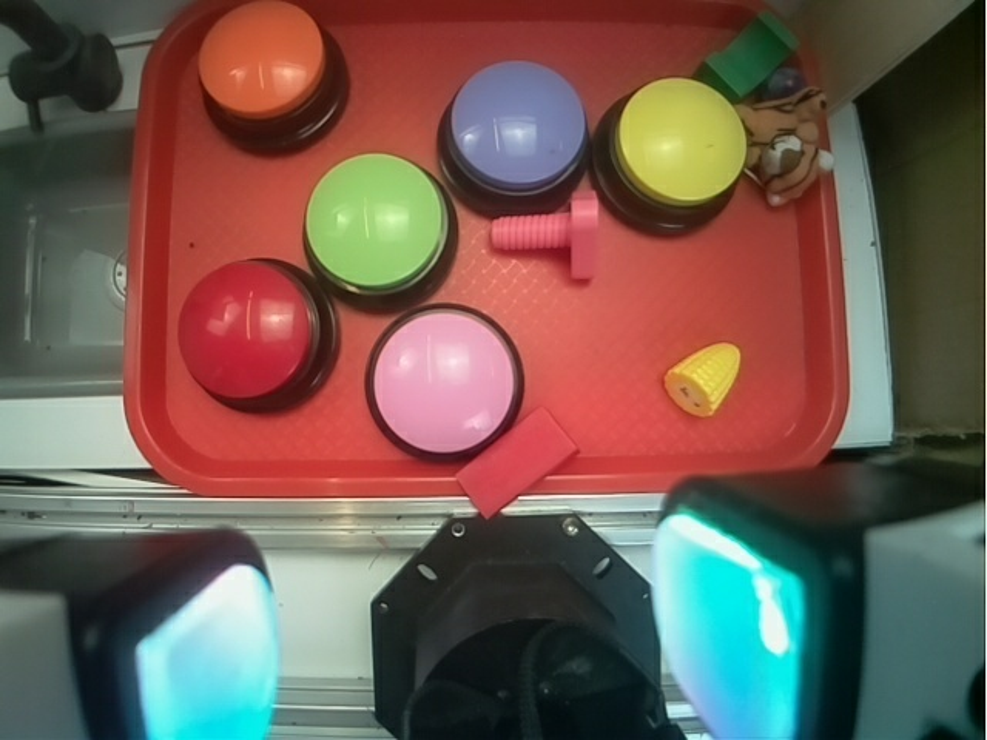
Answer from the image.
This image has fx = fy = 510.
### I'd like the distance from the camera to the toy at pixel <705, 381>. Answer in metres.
That's 0.266 metres.

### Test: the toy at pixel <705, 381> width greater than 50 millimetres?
No

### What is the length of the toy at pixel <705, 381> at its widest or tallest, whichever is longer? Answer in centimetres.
around 4.6 centimetres

